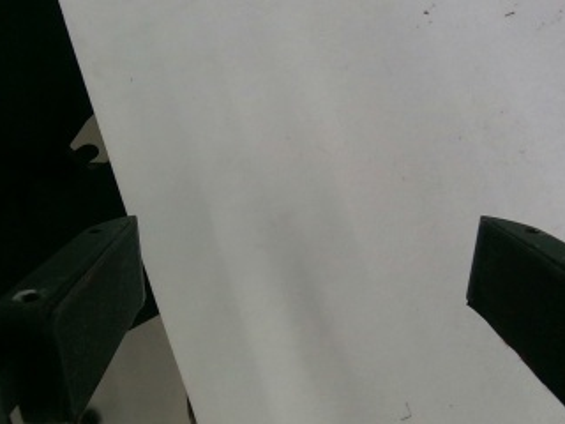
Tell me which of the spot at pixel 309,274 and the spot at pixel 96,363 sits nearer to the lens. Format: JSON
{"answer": "spot at pixel 96,363"}
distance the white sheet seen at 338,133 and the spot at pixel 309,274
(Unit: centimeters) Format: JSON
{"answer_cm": 7.4}
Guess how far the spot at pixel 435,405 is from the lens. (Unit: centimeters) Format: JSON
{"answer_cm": 18.4}
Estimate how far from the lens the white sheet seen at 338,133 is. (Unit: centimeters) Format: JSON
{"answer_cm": 20.0}
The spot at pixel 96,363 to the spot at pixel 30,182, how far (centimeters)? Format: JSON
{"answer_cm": 32.6}
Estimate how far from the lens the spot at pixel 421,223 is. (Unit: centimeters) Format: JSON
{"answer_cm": 19.3}
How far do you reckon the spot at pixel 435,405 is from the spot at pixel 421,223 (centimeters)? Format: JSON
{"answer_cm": 8.7}
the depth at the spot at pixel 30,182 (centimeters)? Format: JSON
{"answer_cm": 33.4}
